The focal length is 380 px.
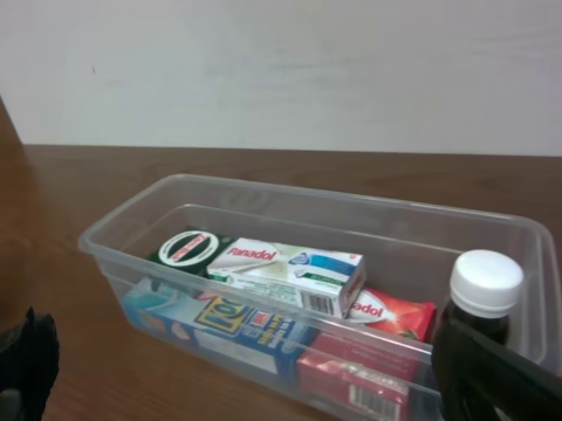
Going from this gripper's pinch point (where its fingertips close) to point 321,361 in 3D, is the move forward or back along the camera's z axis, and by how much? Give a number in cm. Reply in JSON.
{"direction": "forward", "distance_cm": 14.2}

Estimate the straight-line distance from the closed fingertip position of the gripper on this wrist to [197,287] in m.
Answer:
0.152

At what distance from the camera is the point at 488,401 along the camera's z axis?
0.265 feet

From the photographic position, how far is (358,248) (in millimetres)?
323

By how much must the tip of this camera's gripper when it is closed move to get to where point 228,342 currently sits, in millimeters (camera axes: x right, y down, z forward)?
(-29, 61, 179)

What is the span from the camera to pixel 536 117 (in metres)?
0.507

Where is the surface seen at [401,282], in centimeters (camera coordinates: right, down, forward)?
(9.6, 5.8, 31.8)

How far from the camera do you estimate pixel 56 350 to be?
0.301 feet

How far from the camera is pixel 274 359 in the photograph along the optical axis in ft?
0.842

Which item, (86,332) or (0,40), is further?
(0,40)

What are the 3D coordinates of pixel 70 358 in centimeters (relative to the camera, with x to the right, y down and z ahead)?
(-18.4, 13.0, 31.5)

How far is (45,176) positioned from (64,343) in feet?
1.643

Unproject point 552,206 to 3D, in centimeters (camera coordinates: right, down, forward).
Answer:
(28.9, -0.4, 43.4)

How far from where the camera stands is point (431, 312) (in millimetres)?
281

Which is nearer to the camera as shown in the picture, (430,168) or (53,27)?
(430,168)

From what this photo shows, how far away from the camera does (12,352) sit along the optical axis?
0.238 feet

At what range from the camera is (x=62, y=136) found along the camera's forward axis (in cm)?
86.4

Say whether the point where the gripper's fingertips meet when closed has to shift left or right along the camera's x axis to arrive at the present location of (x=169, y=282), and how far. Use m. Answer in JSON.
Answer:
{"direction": "left", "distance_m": 0.070}

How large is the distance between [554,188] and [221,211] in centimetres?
38.2

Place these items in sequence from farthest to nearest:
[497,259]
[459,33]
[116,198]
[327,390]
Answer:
[116,198], [459,33], [327,390], [497,259]

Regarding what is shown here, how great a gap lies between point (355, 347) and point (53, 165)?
77.3 centimetres

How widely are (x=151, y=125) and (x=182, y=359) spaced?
0.558m

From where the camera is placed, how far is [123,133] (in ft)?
2.571

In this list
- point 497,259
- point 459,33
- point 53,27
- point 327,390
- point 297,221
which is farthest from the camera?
point 53,27

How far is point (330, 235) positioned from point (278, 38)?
37.4 cm

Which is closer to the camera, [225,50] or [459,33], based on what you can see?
[459,33]

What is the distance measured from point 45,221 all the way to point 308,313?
49.6 centimetres
